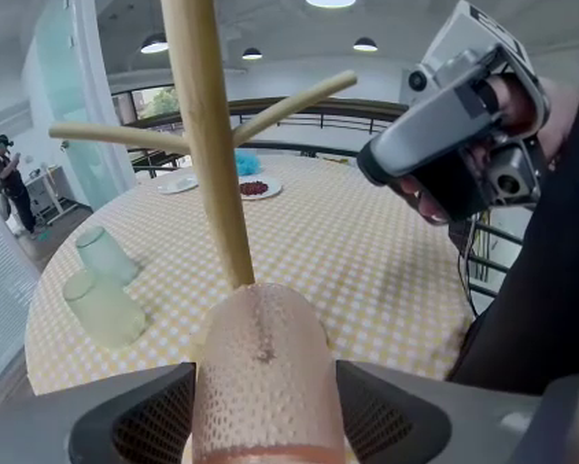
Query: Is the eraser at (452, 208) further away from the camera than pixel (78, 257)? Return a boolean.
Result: I'd need a view that shows the eraser, and this one doesn't.
